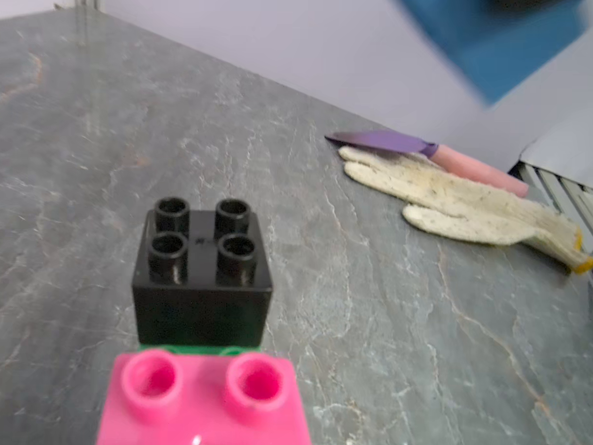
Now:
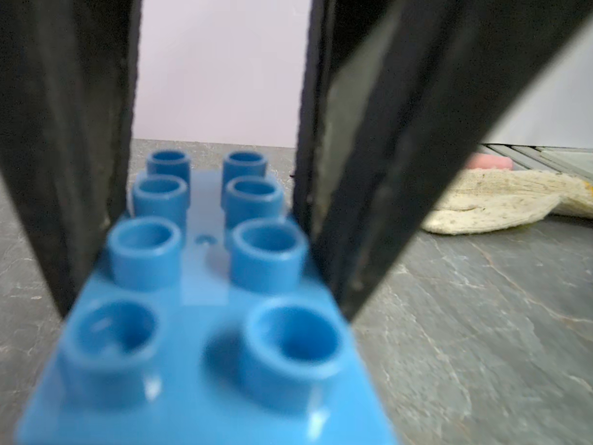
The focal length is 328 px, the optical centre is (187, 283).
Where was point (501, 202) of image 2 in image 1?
[487, 220]
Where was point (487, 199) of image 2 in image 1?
[479, 214]
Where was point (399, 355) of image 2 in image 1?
[319, 291]
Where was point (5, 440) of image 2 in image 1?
[46, 246]
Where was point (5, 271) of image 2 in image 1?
[64, 139]
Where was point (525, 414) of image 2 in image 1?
[378, 351]
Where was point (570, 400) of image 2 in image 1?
[416, 355]
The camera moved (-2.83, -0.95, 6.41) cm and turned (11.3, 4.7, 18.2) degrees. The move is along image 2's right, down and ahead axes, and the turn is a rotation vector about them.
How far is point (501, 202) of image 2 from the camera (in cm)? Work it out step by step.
In image 1: (487, 220)
Lens distortion: small
With the camera's turn undone = (487, 220) rotated by (-11.3, -4.7, -18.2) degrees = (410, 209)
Parallax in x = 410 - 501 = -91 px
Pixels from centre = 410 - 187 = 223 px
Depth = (focal length * move right - pixels from centre * move ahead) / parallax = (328 * (-2.83) - 223 * 6.41) / (-91) = (-928.24 - 1429.43) / (-91) = -2357.67 / (-91) = 25.9 cm
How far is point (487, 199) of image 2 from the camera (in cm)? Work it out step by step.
In image 1: (479, 214)
Lens distortion: small
With the camera's turn undone = (479, 214) rotated by (-11.3, -4.7, -18.2) degrees = (401, 207)
Parallax in x = 401 - 487 = -86 px
Pixels from centre = 401 - 187 = 214 px
Depth = (focal length * move right - pixels from centre * move ahead) / parallax = (328 * (-2.83) - 214 * 6.41) / (-86) = (-928.24 - 1371.74) / (-86) = -2299.98 / (-86) = 26.7 cm
